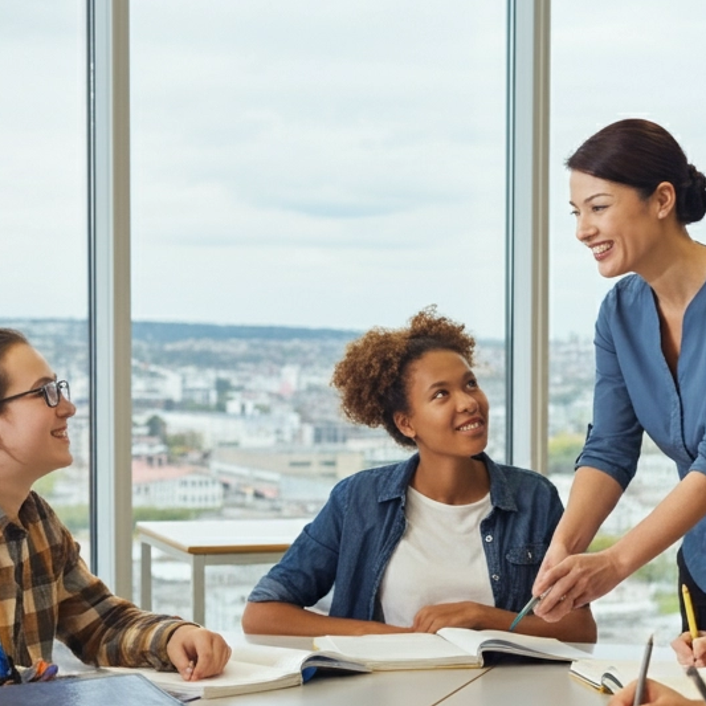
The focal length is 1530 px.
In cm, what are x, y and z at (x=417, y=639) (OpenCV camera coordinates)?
(12, 51, 272)

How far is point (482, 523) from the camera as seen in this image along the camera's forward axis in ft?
10.3

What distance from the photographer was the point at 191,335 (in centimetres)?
455

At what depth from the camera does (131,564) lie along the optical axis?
442 cm

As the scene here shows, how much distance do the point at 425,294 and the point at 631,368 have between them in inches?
64.7

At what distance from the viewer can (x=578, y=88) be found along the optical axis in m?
5.06

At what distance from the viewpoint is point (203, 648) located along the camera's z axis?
2.41 meters

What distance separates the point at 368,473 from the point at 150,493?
1.40m

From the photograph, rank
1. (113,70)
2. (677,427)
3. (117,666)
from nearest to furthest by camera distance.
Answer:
(117,666) → (677,427) → (113,70)

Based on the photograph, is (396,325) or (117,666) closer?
(117,666)

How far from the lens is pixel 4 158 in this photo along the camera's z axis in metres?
4.25

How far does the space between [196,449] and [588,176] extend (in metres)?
1.83

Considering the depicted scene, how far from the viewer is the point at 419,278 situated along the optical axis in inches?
193

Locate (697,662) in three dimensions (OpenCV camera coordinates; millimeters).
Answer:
(549, 494, 2424)

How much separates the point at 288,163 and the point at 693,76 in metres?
1.49

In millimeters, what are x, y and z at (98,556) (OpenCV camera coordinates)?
(-736, 590, 4432)

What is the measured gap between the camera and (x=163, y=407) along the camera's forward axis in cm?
452

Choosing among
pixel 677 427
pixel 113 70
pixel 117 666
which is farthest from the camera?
pixel 113 70

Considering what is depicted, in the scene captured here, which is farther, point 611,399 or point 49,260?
point 49,260

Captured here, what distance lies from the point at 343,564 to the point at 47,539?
2.29 ft

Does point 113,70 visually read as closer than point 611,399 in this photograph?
No

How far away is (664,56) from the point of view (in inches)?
203

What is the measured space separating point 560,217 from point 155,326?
1.42 metres
